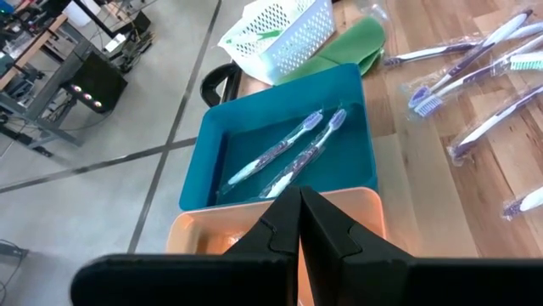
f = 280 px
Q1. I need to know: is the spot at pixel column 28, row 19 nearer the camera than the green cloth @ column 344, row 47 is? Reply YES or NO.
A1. NO

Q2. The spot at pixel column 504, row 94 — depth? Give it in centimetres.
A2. 31.4

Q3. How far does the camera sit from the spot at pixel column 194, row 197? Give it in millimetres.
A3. 394

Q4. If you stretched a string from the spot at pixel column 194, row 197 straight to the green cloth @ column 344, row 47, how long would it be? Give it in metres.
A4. 0.351

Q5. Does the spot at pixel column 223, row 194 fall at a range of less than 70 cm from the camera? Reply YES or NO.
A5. YES

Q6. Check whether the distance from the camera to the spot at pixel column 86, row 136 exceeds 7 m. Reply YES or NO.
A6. NO

